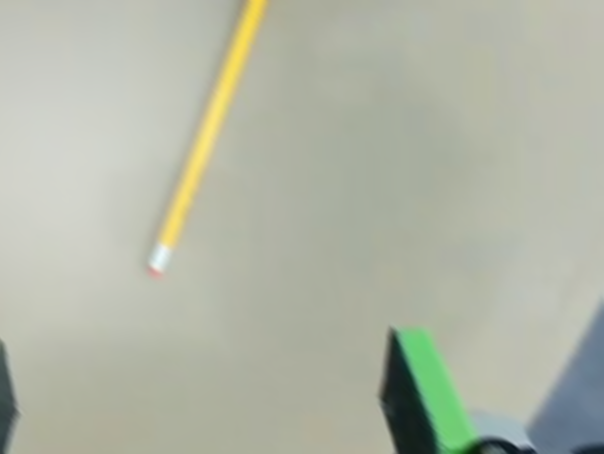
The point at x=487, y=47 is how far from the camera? 37.6 centimeters.
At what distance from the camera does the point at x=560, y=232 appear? 42.4 centimeters.
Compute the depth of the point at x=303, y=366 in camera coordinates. 40.4 centimeters.
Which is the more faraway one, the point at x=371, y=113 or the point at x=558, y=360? The point at x=558, y=360.
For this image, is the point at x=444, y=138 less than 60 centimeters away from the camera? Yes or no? Yes.
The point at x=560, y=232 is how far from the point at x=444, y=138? 10.7 centimeters.
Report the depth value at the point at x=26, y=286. 35.0 centimeters.
